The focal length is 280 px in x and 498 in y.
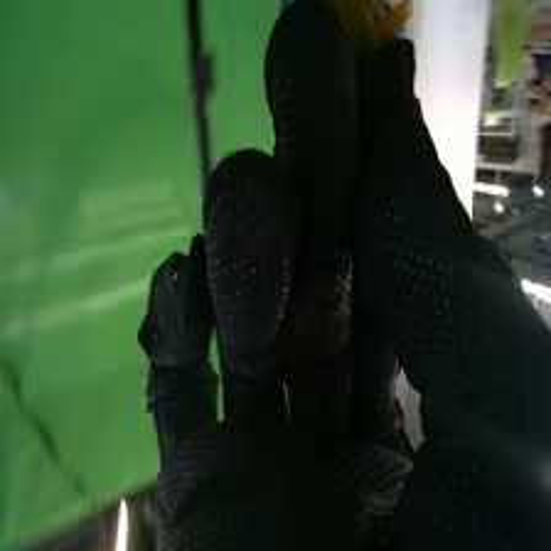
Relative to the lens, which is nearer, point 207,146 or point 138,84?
point 207,146

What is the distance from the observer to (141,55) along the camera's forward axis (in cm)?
105.5

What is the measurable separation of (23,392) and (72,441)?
20.5cm

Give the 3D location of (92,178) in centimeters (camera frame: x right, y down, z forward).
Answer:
(-71.5, -20.6, 106.0)

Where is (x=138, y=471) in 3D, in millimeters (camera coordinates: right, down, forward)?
(-658, 526, 1305)

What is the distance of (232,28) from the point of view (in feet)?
3.74

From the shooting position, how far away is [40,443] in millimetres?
1093

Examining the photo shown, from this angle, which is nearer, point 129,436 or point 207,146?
point 207,146

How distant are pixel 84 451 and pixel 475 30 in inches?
124.34

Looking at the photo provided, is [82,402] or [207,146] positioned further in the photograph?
[82,402]

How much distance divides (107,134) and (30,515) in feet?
3.01

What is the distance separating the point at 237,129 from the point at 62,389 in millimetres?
935

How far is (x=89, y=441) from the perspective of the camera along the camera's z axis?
118.4 cm

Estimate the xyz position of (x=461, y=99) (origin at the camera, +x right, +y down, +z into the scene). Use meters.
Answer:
(1.552, -0.830, 2.335)

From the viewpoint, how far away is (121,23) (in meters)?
1.01

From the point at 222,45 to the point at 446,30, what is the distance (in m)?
1.92

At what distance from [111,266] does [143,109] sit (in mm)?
384

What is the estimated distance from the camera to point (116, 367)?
1.20 meters

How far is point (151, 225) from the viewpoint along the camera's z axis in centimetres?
116.8

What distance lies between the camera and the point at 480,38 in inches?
92.86

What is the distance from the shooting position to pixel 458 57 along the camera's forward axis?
225.3 cm
